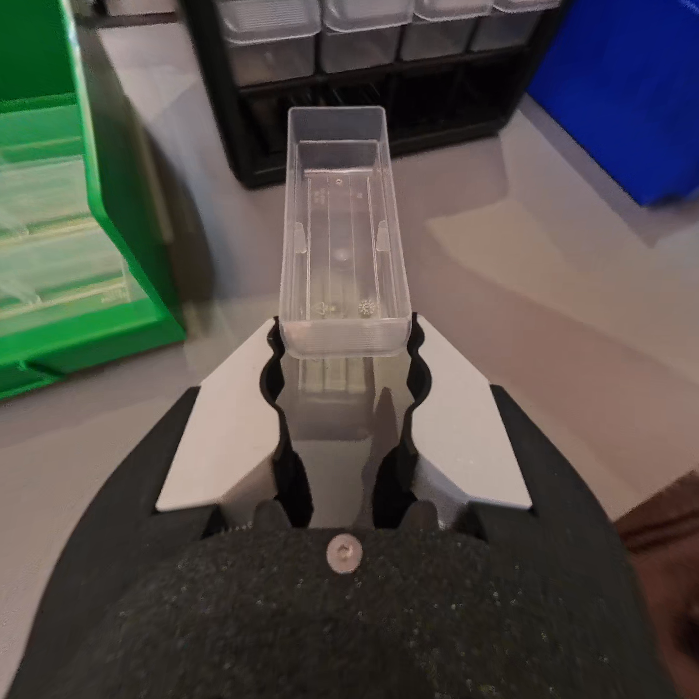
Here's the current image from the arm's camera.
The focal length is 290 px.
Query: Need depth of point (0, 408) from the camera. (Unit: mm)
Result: 166
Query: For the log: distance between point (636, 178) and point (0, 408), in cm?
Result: 51.0
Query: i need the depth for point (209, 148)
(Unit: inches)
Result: 10.1
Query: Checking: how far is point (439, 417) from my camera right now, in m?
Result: 0.081
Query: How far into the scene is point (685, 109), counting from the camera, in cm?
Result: 22.5
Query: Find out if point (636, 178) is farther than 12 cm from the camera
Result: Yes.
